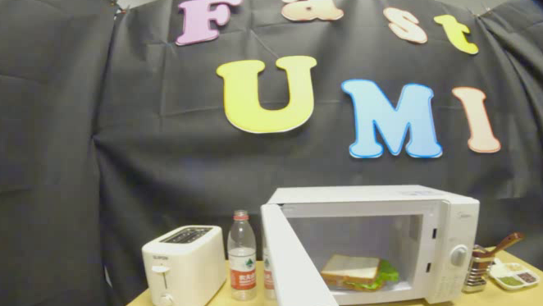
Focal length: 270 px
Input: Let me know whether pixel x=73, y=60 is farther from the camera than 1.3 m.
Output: No.
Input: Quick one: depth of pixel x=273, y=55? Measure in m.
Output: 0.909 m.
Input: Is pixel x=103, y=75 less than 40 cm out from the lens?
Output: No.
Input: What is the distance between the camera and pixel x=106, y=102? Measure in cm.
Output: 91.0 cm.
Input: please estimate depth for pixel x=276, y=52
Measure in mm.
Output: 912 mm.
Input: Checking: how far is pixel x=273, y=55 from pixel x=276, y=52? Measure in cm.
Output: 2.0 cm.
